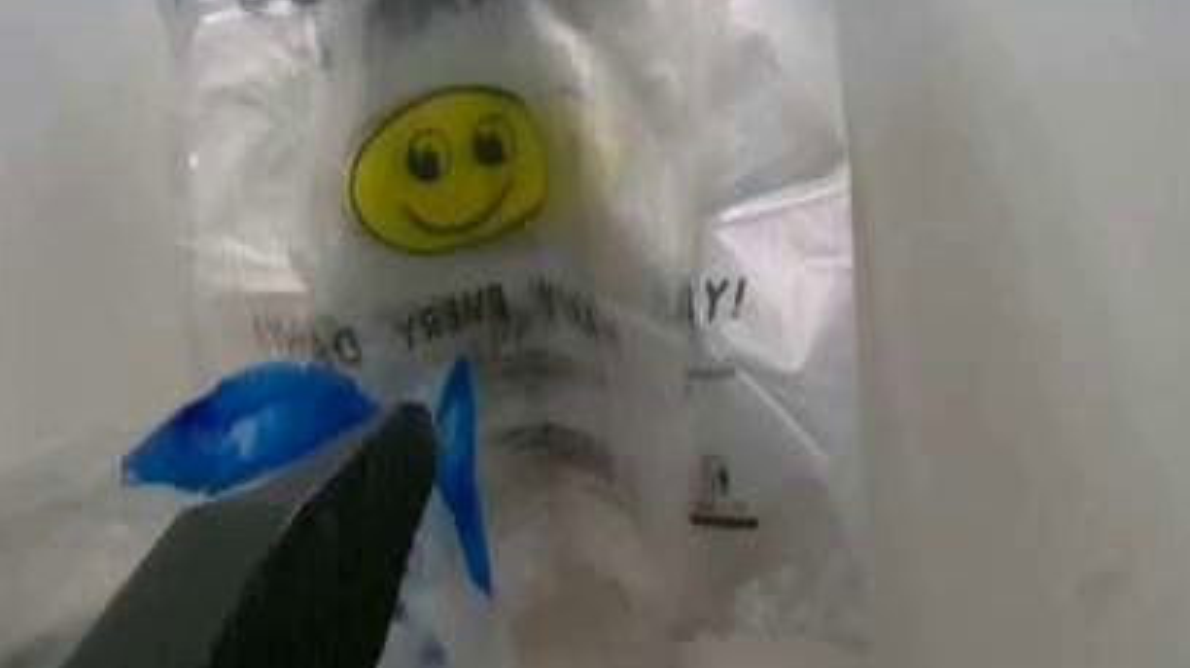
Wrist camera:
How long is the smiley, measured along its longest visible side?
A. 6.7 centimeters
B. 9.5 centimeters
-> B. 9.5 centimeters
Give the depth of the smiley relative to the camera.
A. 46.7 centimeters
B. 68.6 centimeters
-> A. 46.7 centimeters
